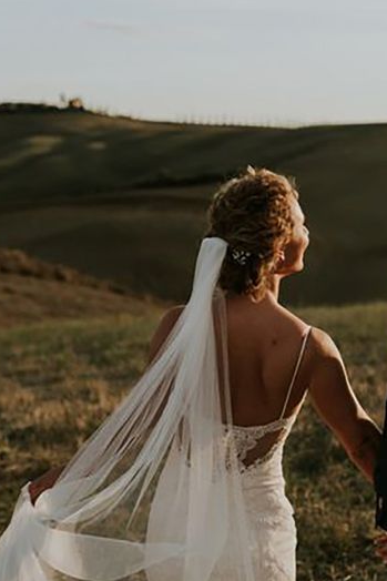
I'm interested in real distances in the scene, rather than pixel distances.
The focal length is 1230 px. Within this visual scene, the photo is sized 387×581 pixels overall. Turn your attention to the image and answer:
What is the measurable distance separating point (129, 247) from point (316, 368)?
4865cm

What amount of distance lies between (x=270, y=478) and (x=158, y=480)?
0.47m

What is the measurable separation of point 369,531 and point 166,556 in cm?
473

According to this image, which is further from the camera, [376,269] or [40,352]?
[376,269]

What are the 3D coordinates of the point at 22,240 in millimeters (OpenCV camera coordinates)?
(-7684, -2269, 56039)

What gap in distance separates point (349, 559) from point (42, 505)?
4152 millimetres

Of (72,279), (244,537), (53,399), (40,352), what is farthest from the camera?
(72,279)

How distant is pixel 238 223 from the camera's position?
4.47 m

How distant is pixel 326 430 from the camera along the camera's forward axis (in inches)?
498

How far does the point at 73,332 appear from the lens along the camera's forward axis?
25.7 metres

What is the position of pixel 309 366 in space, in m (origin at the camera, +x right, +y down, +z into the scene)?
(0.43, 0.28, 4.51)

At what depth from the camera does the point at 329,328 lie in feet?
74.0

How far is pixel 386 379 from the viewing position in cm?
1611

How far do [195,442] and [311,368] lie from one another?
20.7 inches

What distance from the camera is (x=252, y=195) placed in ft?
14.7

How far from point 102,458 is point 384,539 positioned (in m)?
1.16

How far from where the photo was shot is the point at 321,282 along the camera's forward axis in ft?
158

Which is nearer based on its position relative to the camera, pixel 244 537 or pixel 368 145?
pixel 244 537

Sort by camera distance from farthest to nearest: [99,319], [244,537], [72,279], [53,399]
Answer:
[72,279] > [99,319] > [53,399] > [244,537]

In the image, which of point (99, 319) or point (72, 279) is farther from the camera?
point (72, 279)

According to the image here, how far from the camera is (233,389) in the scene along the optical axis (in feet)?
15.2

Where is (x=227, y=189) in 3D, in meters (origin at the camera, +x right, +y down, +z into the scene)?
(0.13, -0.37, 4.53)

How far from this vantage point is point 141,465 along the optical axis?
4.81 meters
